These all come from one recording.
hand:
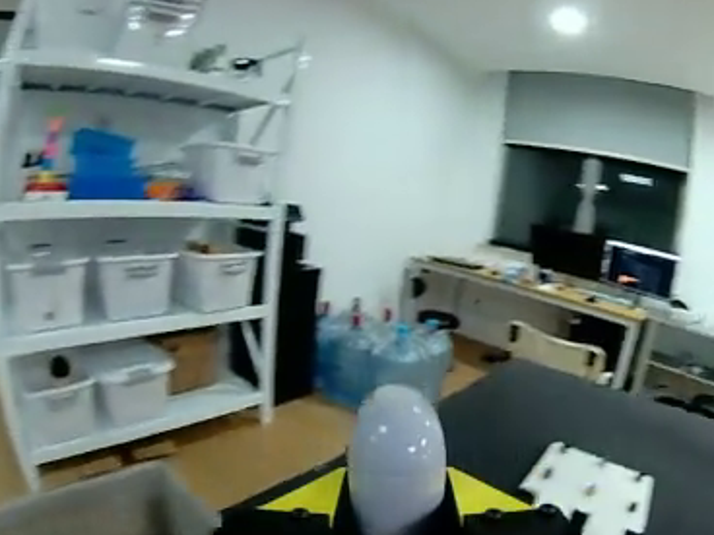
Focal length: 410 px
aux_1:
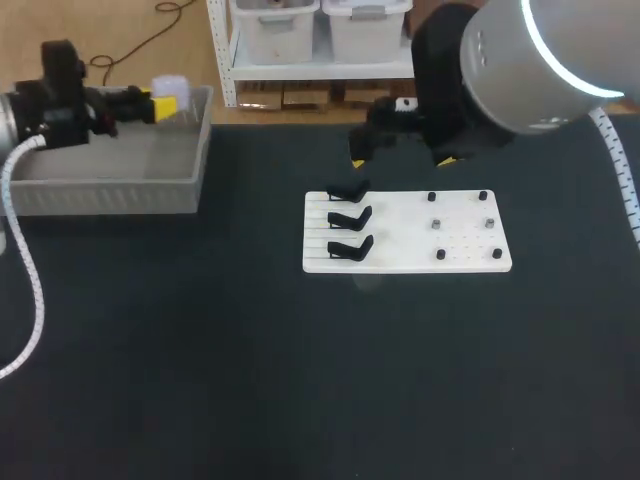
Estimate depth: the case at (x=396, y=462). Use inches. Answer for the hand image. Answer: Depth: 3.7in.
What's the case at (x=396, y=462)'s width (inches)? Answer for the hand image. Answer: About 1.0in across.
